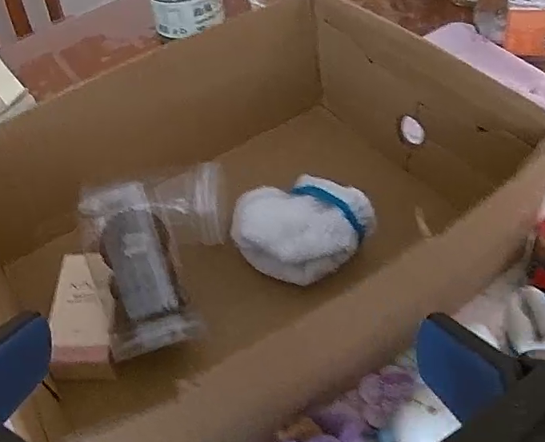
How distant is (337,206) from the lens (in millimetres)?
339

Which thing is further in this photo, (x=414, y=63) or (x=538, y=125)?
(x=414, y=63)

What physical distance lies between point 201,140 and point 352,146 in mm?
113

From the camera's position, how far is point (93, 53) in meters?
0.585

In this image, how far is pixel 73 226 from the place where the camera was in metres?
0.403

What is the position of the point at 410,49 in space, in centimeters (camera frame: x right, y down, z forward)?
(8.7, -10.6, 35.5)

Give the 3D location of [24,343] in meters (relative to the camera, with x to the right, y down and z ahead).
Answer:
(-0.053, 0.027, 0.119)

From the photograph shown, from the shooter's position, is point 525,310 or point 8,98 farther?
point 8,98

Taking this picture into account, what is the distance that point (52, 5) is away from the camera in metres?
1.164

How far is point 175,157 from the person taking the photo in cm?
42.3

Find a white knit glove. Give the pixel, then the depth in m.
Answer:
(302, 228), 0.333 m

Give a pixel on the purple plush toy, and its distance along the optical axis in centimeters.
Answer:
(326, 440), 24.8 centimeters

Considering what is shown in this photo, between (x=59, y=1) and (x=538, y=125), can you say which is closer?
(x=538, y=125)

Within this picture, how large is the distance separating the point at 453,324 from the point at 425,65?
255mm

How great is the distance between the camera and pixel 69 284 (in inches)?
13.63

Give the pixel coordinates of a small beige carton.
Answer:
[82, 320]

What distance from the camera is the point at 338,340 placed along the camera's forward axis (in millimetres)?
246

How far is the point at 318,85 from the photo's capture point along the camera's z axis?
0.464 metres

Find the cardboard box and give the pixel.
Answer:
(442,272)

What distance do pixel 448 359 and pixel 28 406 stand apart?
16.7cm

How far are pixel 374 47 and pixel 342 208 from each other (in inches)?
4.79
